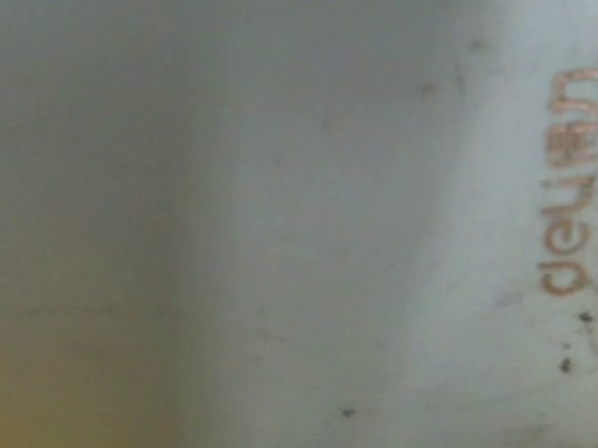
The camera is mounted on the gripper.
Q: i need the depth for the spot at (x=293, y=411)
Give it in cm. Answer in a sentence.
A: From the look of it, the spot at (x=293, y=411) is 6.1 cm from the camera.
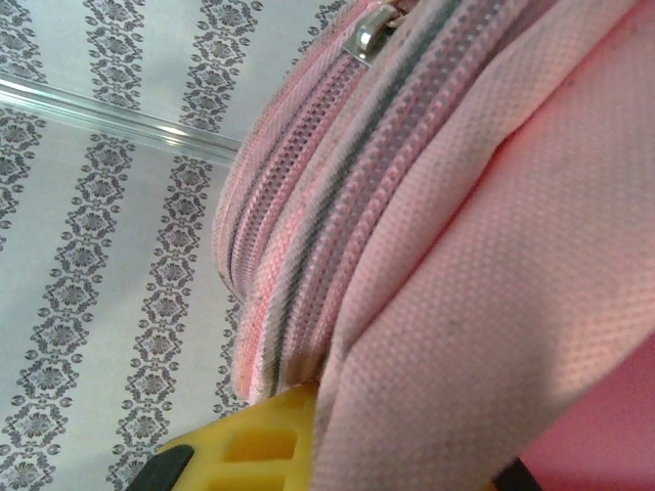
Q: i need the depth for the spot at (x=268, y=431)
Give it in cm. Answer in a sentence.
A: From the look of it, the spot at (x=268, y=431) is 7.0 cm from the camera.
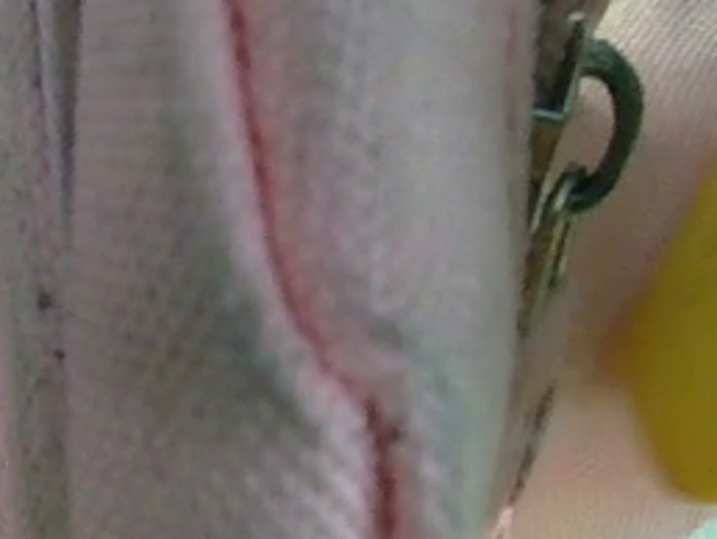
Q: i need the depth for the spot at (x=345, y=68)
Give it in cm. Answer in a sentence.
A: From the look of it, the spot at (x=345, y=68) is 5.5 cm from the camera.
